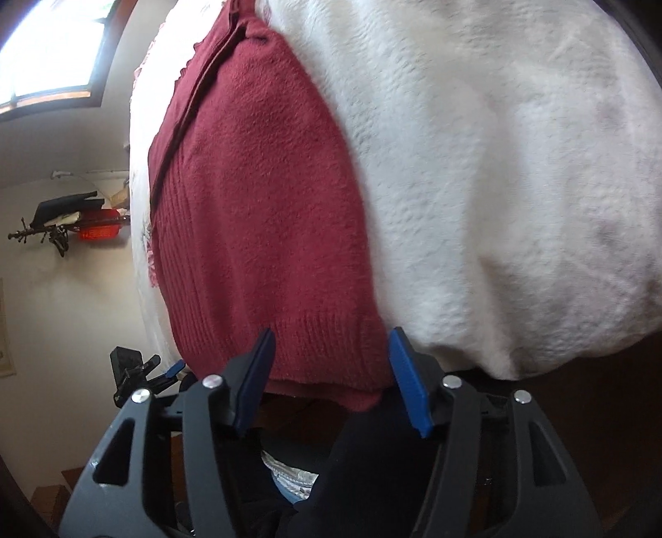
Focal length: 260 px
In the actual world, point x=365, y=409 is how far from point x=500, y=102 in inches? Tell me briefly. About 7.8 inches.
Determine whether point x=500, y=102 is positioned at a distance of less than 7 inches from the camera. yes
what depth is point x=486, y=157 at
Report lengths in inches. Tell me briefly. I'd estimate 3.6 inches.
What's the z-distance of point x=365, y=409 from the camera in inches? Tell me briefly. Maybe 6.0 inches.
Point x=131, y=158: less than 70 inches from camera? yes
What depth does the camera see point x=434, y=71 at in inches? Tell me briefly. 3.7 inches or so.
